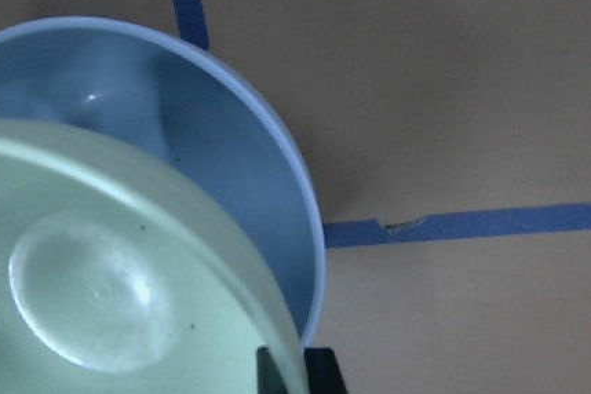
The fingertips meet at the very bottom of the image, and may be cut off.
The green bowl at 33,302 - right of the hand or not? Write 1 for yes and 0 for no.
0
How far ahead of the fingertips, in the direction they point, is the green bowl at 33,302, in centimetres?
About 4 cm.
